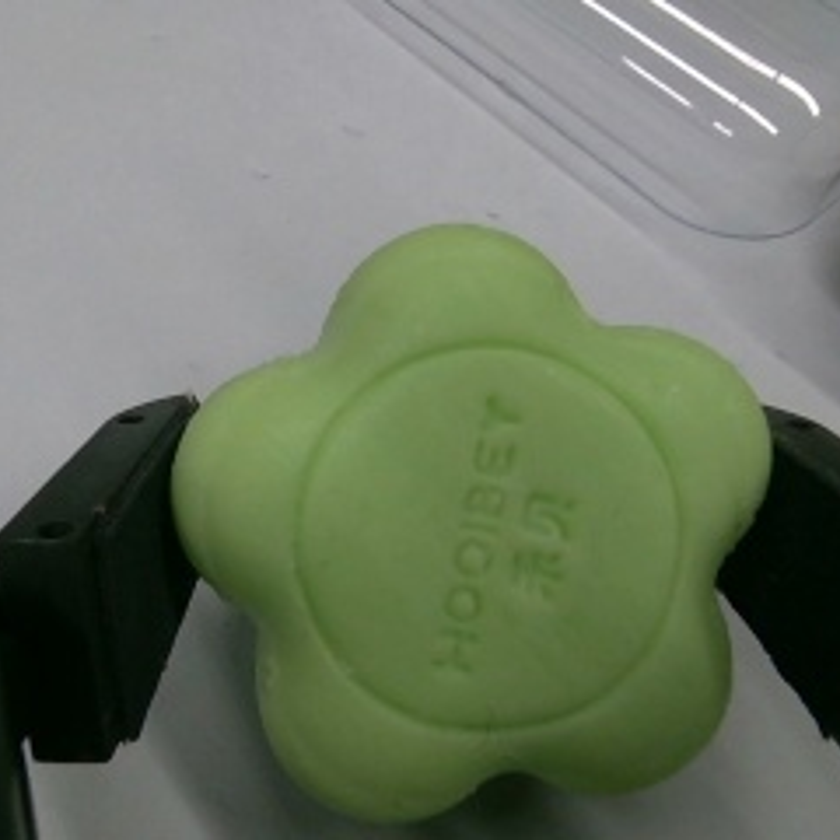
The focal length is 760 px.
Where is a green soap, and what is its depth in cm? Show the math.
Pixel: (467, 484)
Edges: (192, 555), (764, 476)
Size in the image = sqrt((764 - 192)^2 + (555 - 476)^2) = 577 px
Physical size: about 5.6 cm
Depth = focal length * physical size / size in the image = 760 * 5.6 / 577 = 7.4 cm
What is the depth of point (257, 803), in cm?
10.1
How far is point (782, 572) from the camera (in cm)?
8.0
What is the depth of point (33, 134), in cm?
15.9
